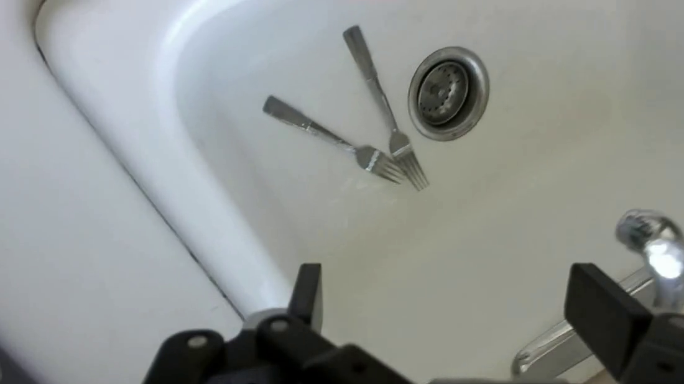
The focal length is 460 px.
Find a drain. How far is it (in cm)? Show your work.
Position in the image: (448, 93)
Edge pixels: (448, 48), (448, 140)
Apparent span = 140 - 48 = 92 px
Real span ≈ 11.1 cm
Depth = focal length · real span / apparent span = 460 · 11.1 / 92 = 55.5 cm
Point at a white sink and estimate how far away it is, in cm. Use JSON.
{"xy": [115, 93], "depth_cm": 27.1}
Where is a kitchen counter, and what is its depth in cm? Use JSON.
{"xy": [84, 248], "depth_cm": 31.1}
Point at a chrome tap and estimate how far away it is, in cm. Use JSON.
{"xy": [665, 258], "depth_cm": 25.8}
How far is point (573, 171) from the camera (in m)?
0.66
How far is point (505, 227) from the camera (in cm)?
66.0
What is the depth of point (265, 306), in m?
0.35
